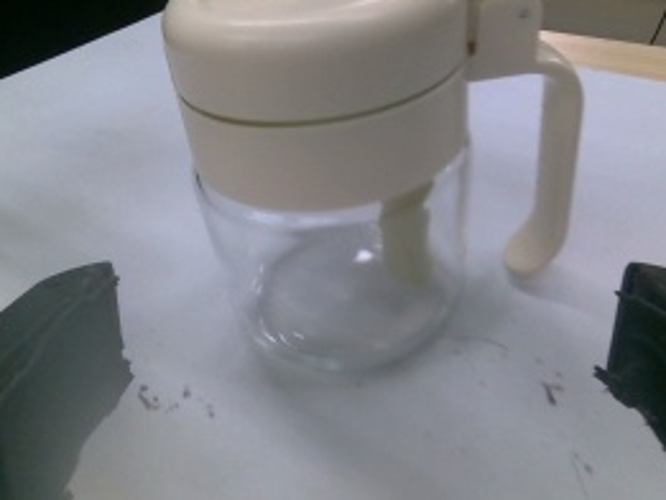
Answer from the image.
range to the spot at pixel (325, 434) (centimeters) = 16.9
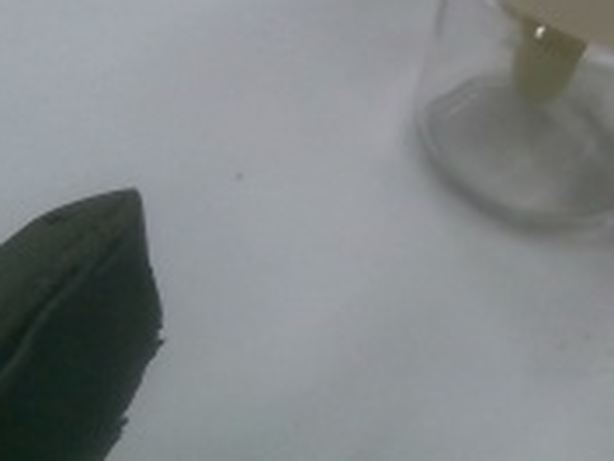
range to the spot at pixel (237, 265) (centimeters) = 20.5
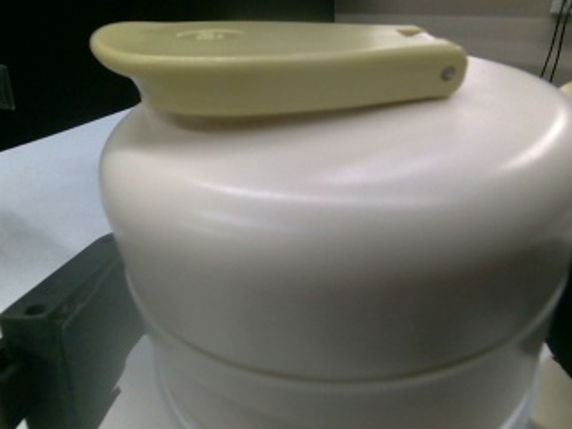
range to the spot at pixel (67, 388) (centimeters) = 6.0
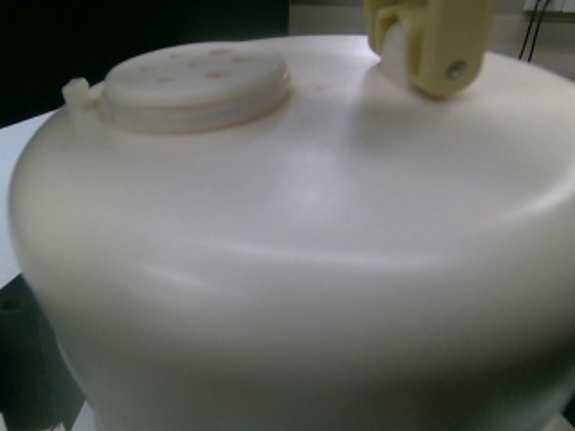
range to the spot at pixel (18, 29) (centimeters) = 63.2
